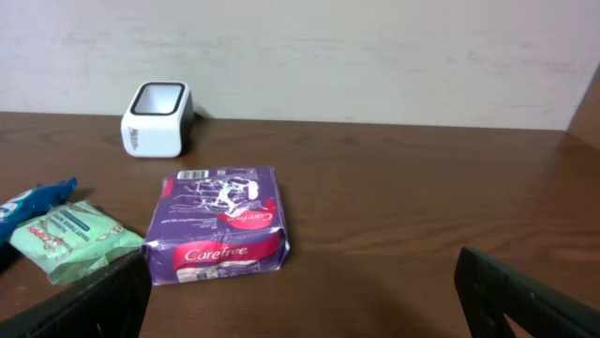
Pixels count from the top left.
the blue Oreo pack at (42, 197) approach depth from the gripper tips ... 214 millimetres.
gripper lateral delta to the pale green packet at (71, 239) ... 212 millimetres to the left.
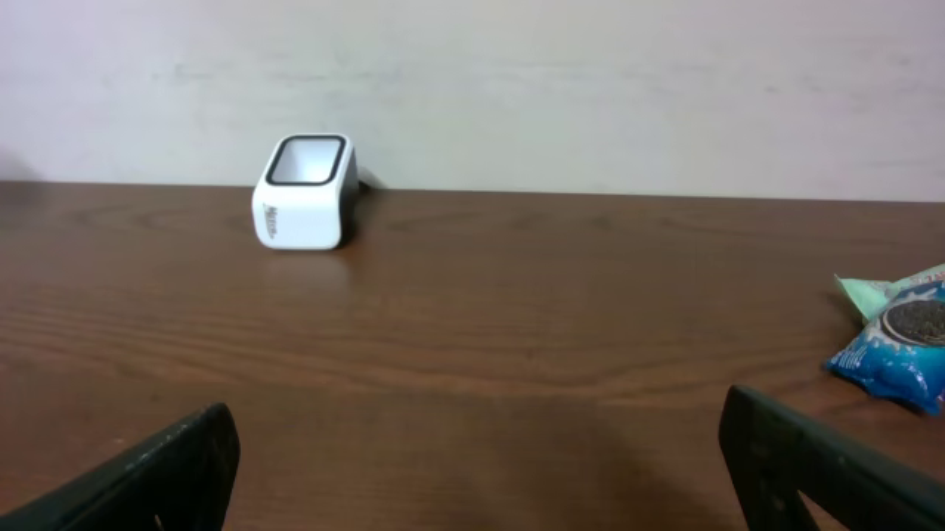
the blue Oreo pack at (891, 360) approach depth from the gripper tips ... 186 millimetres.
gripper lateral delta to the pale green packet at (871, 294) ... 316 millimetres to the right.
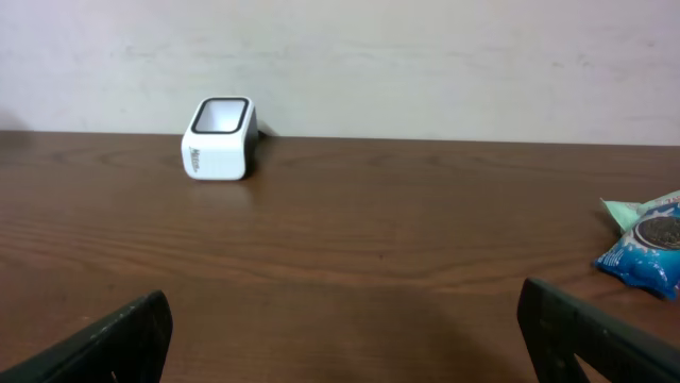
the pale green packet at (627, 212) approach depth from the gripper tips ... 260 millimetres.
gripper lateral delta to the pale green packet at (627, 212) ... 316 millimetres to the right.
